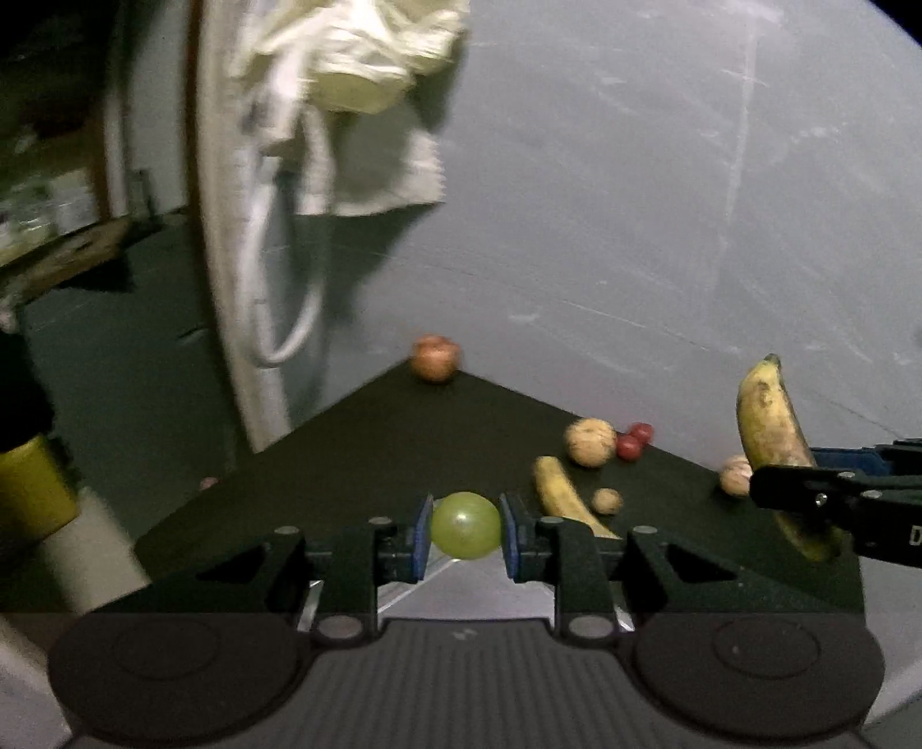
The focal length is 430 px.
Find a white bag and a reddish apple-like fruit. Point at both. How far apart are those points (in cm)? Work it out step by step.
White bag: pixel (358, 52), depth ≈ 30.2 cm
Reddish apple-like fruit: pixel (435, 358), depth ≈ 54.8 cm
Difference in the image plane ≈ 29.1 cm
Depth difference = 54.8 - 30.2 = 24.6 cm
Straight-line distance = √(difference in the image plane² + depth difference²) = √(29.1² + 24.6²) = 38.1 cm
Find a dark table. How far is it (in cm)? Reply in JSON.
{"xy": [375, 454], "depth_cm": 45.3}
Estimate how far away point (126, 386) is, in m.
0.770
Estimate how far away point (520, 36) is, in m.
0.345
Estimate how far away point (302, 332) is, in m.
0.644
